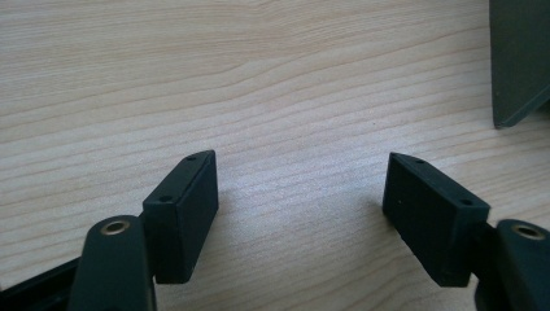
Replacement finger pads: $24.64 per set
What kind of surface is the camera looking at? It's a light surface with a wood-grain pattern.
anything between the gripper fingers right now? No, gripper is empty
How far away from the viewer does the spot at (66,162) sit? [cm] The estimated depth of the spot at (66,162) from the camera is 12 centimeters.
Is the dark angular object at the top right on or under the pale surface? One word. On
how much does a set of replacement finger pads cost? $24.64 per set
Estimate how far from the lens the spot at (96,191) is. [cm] The spot at (96,191) lies at roughly 11 centimeters from the camera.
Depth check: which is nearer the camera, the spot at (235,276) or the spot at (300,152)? Between the spot at (235,276) and the spot at (300,152), the one closer to the camera is the spot at (235,276).
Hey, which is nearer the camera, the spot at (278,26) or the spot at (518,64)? Of the spot at (518,64) and the spot at (278,26), the one nearer the lens is the spot at (518,64).
